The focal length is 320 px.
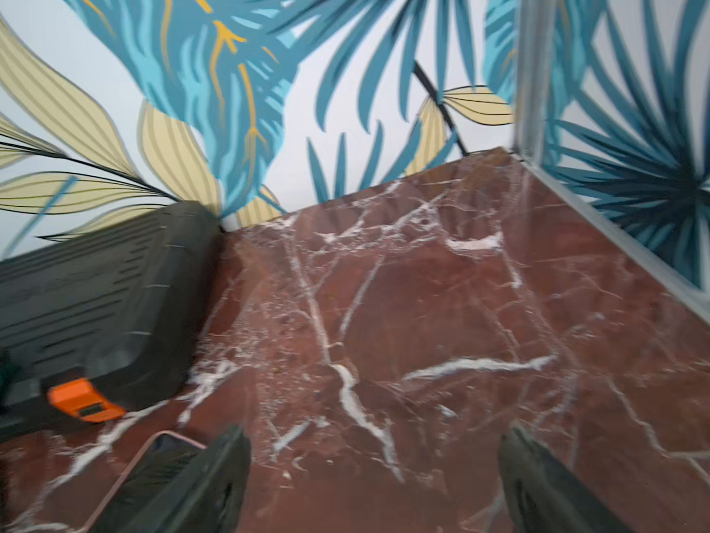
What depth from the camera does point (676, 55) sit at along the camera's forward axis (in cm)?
27.2

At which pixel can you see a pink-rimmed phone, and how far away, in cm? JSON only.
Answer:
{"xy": [160, 456], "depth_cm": 30.3}

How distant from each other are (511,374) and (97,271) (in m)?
0.470

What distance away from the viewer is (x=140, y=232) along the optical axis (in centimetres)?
44.9

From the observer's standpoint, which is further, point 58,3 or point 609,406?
point 58,3

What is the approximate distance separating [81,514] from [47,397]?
9.7 centimetres

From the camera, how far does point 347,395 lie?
0.294 metres

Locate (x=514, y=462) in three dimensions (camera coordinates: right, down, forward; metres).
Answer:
(0.043, 0.049, 0.086)

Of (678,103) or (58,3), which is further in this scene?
(58,3)

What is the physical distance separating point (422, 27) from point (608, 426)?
470 mm

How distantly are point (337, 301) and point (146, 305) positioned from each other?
193 millimetres

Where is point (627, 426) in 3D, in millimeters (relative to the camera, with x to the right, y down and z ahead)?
(194, 105, 220)

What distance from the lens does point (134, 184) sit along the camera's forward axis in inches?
19.86

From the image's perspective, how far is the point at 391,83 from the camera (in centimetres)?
46.6

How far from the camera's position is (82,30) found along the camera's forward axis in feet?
1.288

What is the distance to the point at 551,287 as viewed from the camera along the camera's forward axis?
312 mm

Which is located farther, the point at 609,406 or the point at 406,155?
the point at 406,155

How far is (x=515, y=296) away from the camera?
316mm
